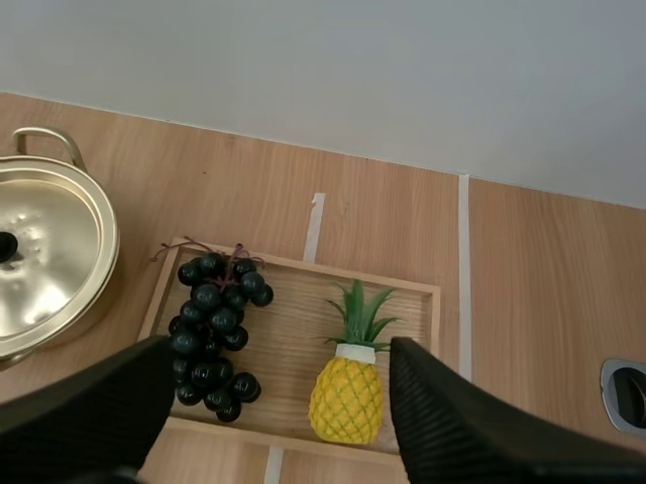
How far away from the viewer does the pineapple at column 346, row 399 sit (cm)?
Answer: 29.0 centimetres
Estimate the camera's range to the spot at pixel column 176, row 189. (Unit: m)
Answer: 0.418 metres
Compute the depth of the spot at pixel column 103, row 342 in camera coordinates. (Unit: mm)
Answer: 350 millimetres
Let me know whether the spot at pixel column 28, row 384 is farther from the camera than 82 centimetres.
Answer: no
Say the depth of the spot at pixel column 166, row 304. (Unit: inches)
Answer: 14.1 inches
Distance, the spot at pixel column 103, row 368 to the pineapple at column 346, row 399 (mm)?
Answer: 230 millimetres
